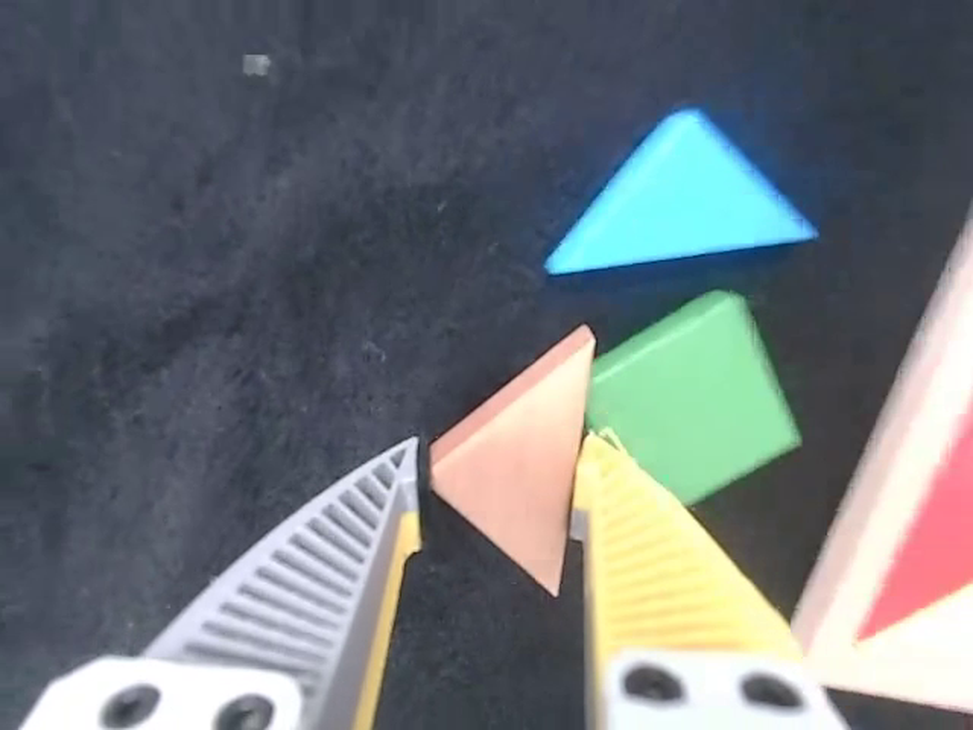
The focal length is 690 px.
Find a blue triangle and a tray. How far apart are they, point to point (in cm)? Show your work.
Blue triangle: at (684, 199), depth ≈ 12.6 cm
Tray: at (899, 502), depth ≈ 15.1 cm
Difference in the image plane ≈ 8.1 cm
Depth difference = 15.1 - 12.6 = 2.5 cm
Total distance = √(difference in the image plane² + depth difference²) = √(8.1² + 2.5²) = 8.5 cm
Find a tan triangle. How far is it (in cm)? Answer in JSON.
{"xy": [514, 479], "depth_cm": 12.1}
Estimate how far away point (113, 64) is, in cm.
11.7
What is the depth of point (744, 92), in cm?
12.8
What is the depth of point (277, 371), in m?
0.135
